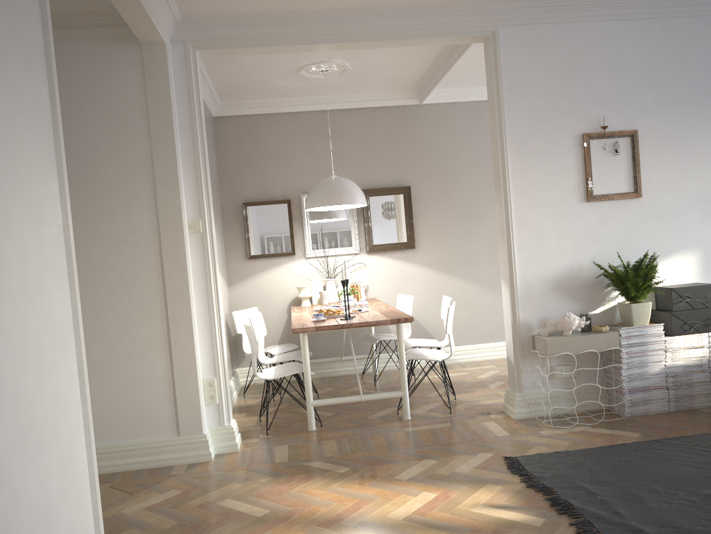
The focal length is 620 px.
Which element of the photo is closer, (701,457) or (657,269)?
(701,457)

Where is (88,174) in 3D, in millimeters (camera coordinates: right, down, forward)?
(-1642, -630, 3787)

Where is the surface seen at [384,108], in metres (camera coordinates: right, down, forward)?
(0.29, -1.70, 6.23)

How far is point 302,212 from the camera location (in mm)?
6135

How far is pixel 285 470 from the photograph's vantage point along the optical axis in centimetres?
360

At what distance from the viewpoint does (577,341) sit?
396cm

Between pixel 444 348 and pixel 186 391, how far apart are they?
10.4 feet

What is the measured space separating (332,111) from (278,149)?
67 cm

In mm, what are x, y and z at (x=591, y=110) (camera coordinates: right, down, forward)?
(1624, -1146, 4241)

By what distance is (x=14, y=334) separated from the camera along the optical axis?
1.43m

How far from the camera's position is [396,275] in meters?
6.30

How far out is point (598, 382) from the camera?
14.1ft

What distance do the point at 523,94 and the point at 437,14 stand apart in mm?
783

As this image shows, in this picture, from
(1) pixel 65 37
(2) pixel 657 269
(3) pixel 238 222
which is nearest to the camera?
(1) pixel 65 37

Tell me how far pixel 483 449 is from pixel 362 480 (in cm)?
80

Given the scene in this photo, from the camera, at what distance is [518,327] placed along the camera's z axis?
423cm

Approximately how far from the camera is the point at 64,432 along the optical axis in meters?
1.67

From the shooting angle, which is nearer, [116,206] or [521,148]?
[116,206]

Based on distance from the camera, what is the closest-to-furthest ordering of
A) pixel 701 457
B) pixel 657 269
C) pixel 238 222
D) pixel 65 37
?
pixel 701 457, pixel 65 37, pixel 657 269, pixel 238 222

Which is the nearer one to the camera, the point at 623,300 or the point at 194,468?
the point at 194,468

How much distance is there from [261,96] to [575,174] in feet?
10.2

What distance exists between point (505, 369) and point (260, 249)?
2.65 meters

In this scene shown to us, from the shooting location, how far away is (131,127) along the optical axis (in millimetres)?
3801
